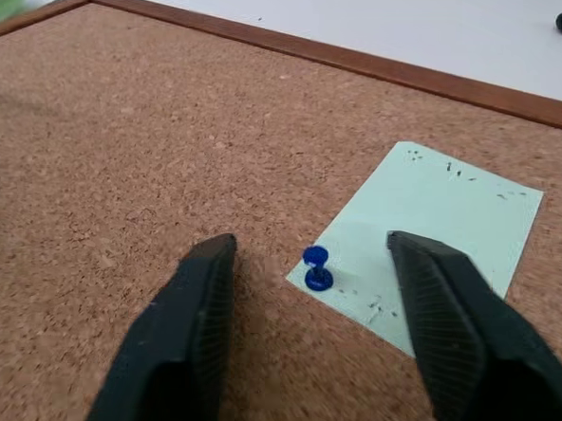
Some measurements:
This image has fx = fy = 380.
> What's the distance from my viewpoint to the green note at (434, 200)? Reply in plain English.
12.2 cm from the camera.
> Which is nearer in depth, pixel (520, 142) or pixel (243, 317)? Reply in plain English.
Pretty sure it's pixel (243, 317).
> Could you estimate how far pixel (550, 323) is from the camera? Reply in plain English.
Looks like 9.2 cm.
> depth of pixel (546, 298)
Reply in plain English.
I'd say 9.7 cm.
